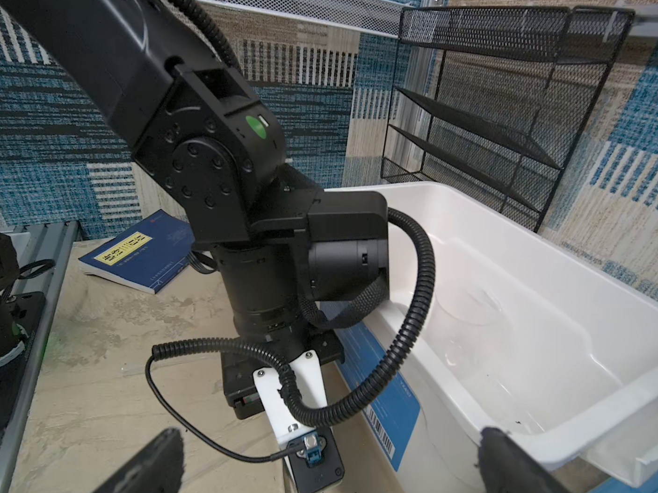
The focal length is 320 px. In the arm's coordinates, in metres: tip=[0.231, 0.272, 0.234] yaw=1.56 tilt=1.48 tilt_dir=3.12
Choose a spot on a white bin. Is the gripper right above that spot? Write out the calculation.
White bin: pixel (584, 360)
Going straight down, the gripper lands: below the image
Error right in the image: about 0.299 m
Error up in the image: about 0.188 m
Image right, in the arm's axes = (cos(yaw), sin(yaw)) = (cos(1.56), sin(1.56)) = (0.011, 1.000)
Image up, in the arm's axes = (-sin(yaw), cos(yaw)) = (-1.000, 0.011)
Move = error right * image right + error up * image up = 0.299 * (0.011, 1.000) + 0.188 * (-1.000, 0.011) = (-0.185, 0.301) m
Goal = tip + move = (0.231, 0.272) + (-0.185, 0.301) = (0.046, 0.573) m
Length of the move = sqrt((-0.185)^2 + 0.301^2) = 0.353 m
Lined up (within 0.02 m)? 0.353 >= 0.02, so no
